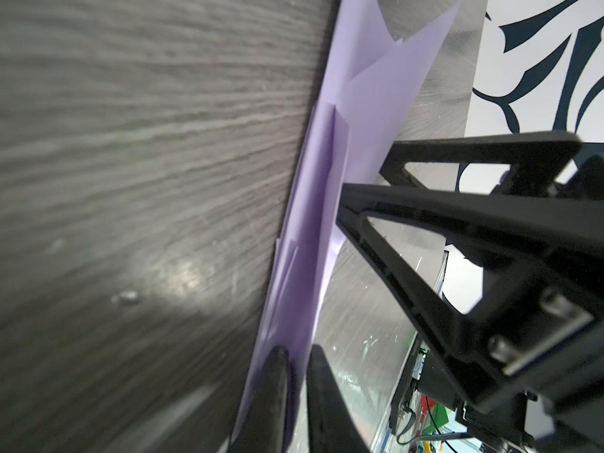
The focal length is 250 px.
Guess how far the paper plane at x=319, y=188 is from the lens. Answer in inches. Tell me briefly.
3.7 inches.
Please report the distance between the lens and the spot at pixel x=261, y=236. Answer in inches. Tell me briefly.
Looks like 3.1 inches.
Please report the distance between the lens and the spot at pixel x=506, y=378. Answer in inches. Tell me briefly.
About 3.0 inches from the camera.
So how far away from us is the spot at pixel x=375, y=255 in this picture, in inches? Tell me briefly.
Maybe 4.0 inches.
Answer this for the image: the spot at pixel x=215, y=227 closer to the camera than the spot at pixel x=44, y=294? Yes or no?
no
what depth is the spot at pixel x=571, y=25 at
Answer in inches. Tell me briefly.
Roughly 16.1 inches.
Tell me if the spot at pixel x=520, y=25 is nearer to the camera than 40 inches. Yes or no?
yes
